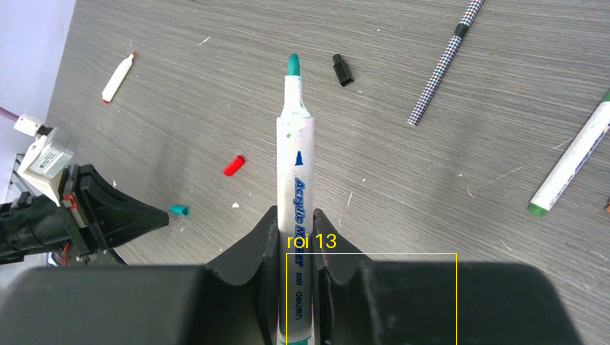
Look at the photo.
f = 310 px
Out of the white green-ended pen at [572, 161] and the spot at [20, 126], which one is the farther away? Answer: spot at [20, 126]
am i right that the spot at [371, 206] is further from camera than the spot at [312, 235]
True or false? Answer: true
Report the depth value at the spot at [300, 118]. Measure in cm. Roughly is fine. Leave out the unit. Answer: 10
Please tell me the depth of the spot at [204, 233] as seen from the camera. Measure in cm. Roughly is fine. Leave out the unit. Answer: 42
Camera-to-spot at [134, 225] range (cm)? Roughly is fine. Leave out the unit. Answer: 40
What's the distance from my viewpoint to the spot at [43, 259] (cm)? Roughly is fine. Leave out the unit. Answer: 64
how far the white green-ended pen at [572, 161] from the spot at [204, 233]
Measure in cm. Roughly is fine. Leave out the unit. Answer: 39
